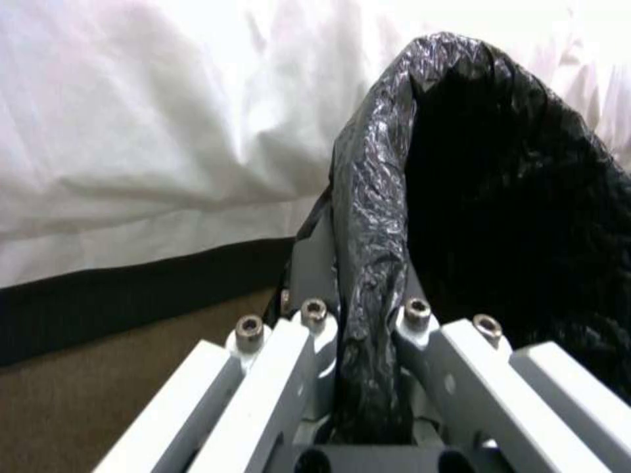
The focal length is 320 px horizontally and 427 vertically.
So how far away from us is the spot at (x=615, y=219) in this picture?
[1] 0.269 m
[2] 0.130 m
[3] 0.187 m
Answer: 3
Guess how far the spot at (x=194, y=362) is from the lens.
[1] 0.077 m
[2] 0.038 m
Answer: 1
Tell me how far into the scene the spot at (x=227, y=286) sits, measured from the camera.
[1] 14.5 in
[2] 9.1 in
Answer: 1
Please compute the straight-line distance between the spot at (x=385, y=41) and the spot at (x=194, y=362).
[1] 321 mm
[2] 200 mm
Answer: 2
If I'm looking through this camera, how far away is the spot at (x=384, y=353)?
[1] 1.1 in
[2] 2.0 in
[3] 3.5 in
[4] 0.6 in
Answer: 3
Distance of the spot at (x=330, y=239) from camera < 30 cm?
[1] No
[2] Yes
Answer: 2
